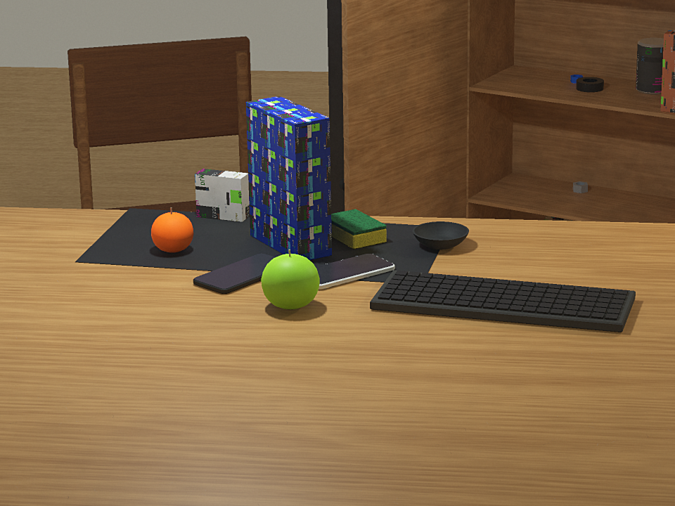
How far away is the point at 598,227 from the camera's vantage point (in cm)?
299.7

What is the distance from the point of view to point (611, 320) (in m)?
2.589

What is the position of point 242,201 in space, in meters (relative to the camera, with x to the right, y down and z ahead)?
(-0.152, -0.083, 3.037)

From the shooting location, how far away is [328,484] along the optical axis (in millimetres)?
2171

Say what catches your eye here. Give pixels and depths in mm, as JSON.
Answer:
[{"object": "keyboard", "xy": [505, 301], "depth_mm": 2654}, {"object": "box", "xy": [222, 195], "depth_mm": 3041}]

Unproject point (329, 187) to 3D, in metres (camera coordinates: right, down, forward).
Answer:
(-0.012, -0.099, 2.851)

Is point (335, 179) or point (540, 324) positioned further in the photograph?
point (335, 179)

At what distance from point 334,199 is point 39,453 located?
2.915m

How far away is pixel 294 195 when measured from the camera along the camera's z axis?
2.828 m

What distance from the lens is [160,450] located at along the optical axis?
2.261m

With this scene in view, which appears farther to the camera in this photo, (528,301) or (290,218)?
(290,218)

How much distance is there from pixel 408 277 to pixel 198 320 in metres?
0.319

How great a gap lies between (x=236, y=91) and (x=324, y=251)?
5.233ft

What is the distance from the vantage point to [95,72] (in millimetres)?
4321

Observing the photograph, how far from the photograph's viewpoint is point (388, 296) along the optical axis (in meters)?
2.679

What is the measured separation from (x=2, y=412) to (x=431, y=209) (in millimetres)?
1920

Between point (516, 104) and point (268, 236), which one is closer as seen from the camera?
point (268, 236)

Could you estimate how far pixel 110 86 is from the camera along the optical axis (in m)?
4.339
